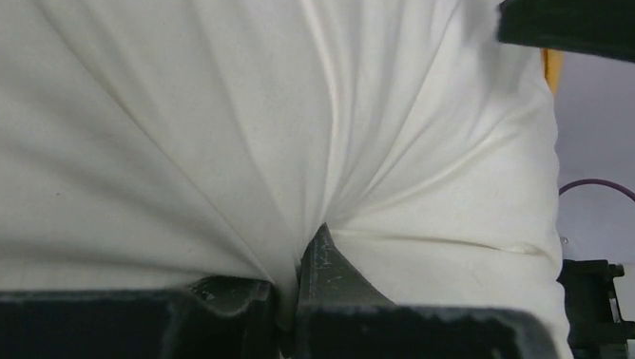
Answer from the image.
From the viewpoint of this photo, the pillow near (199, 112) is 11 centimetres away.
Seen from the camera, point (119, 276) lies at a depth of 10 centimetres.
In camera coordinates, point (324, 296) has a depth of 8 centimetres.
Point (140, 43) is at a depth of 11 centimetres.
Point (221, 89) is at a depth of 11 centimetres.
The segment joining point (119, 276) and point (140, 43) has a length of 6 centimetres.
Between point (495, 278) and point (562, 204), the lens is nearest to point (495, 278).
